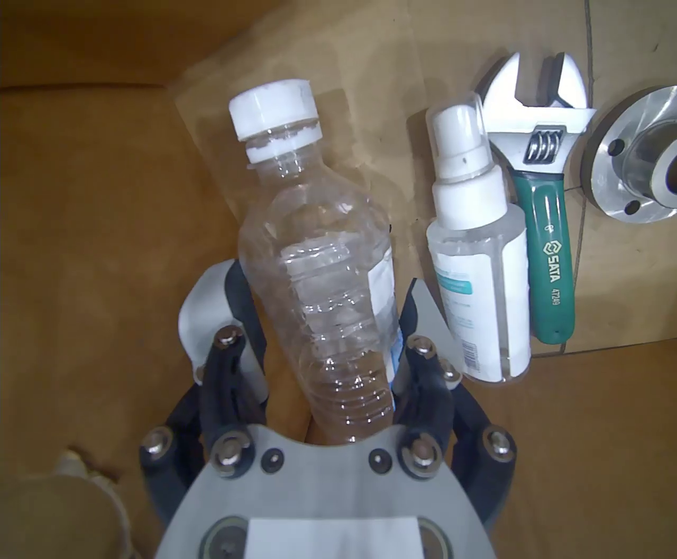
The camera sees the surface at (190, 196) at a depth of 5.2 inches.
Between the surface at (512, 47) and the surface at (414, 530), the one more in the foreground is the surface at (414, 530).
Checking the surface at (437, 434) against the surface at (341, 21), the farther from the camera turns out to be the surface at (341, 21).
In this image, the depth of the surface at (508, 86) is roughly 3.5 inches.
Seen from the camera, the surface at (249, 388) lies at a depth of 3.3 inches.
